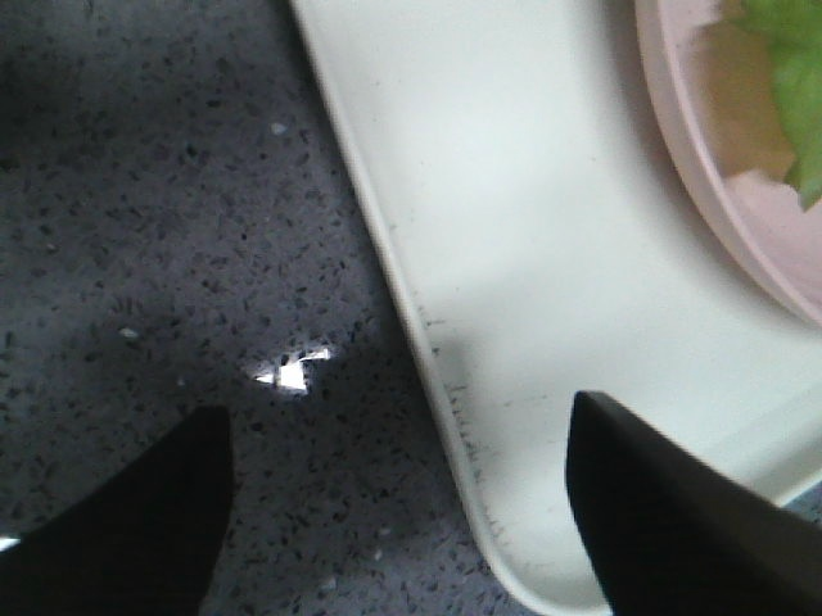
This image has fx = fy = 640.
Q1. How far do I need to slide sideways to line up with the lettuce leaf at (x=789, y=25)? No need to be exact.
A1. right by 108 millimeters

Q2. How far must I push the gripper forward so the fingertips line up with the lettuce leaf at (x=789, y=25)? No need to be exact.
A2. 84 millimeters

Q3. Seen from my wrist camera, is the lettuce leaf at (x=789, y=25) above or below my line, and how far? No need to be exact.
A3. up by 73 millimeters

